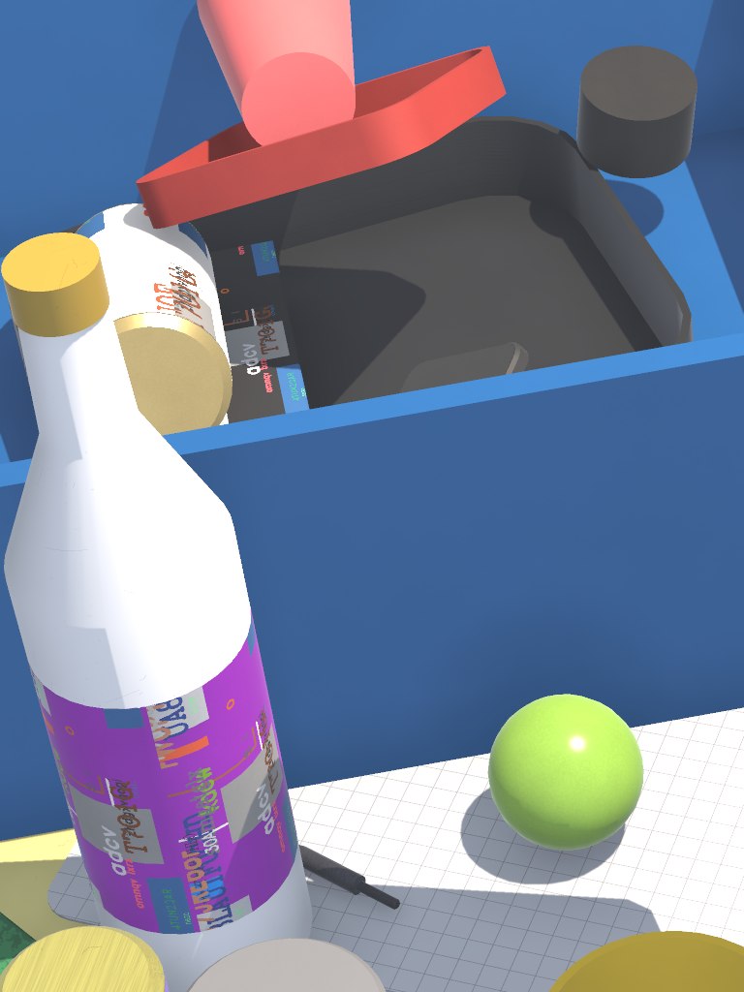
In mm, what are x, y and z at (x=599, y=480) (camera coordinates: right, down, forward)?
(81, -6, 1035)

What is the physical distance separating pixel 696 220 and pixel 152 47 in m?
0.265

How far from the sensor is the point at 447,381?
119.3 cm

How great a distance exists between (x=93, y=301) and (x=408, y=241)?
1.684 feet

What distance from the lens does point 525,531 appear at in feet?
3.433

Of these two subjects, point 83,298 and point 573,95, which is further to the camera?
point 573,95

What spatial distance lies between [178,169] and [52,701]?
0.363 metres

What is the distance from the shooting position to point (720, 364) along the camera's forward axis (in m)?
1.009

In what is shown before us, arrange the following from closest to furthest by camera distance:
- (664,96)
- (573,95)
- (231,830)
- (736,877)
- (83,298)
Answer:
(83,298) < (231,830) < (736,877) < (664,96) < (573,95)

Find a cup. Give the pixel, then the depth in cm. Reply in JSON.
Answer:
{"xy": [284, 62], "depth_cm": 122.1}

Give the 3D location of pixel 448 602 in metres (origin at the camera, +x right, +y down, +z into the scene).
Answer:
(0.028, 0.039, 1.063)

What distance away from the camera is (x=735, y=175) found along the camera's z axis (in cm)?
138.3

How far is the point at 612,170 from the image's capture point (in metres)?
1.317

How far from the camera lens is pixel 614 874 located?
106.0cm

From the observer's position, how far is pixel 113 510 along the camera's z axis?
0.906m

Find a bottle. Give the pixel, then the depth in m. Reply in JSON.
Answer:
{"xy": [142, 645], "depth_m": 0.923}

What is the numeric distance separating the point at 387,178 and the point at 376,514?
372mm

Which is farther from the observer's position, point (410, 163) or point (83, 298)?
point (410, 163)

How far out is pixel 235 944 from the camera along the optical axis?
1.019 metres
